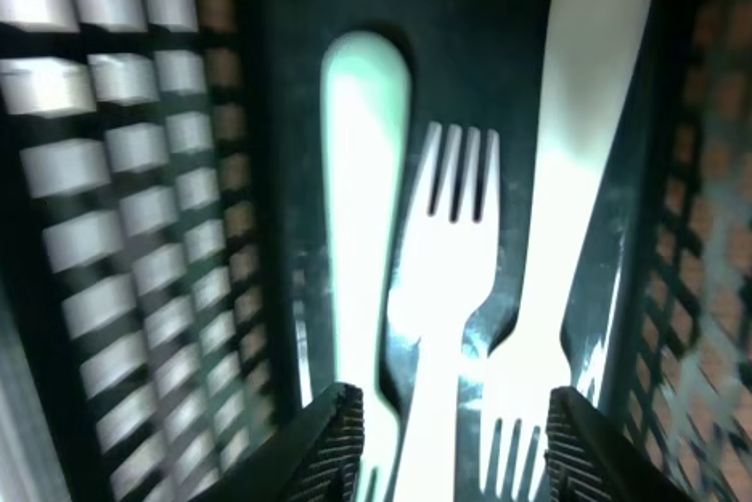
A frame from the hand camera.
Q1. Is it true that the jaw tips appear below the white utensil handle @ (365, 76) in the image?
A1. Yes

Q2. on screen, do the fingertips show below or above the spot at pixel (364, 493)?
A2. Above

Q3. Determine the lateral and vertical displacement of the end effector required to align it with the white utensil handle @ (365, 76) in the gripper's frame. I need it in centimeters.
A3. Left 2.2 centimeters; up 5.3 centimeters

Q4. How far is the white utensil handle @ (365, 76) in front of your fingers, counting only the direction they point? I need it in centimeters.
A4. 6.3 centimeters

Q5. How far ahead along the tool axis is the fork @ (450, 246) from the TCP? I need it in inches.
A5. 2.4 inches

